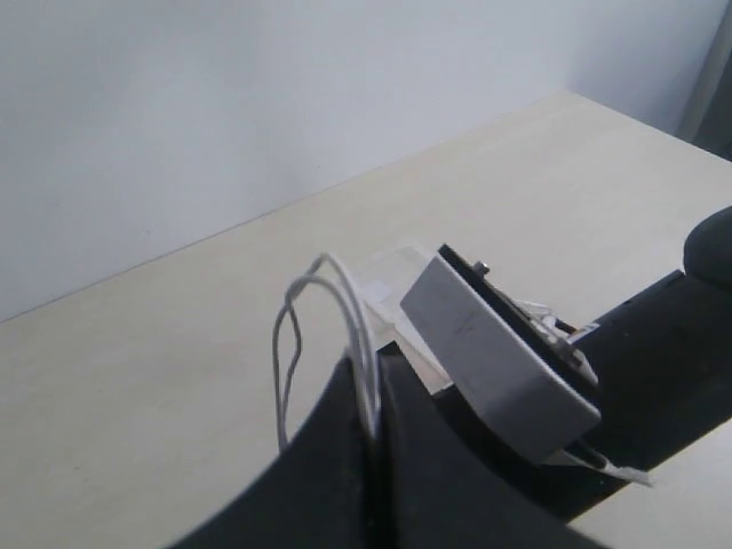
<question>The point at (52, 485) nearer to the lens than the point at (485, 197)? Answer yes or no.</question>
<answer>yes</answer>
<question>Kindly provide the distance between the point at (485, 197) and the point at (265, 126).</question>
<answer>32.3 centimetres</answer>
<question>which one closer to camera, the point at (628, 334) or the point at (129, 443)?</question>
<answer>the point at (628, 334)</answer>
<question>What distance is the point at (212, 396) from the camera at?</question>
<answer>56.3 centimetres</answer>
<question>Distance of the point at (265, 126) from the lens?</question>
<answer>69.6 centimetres</answer>
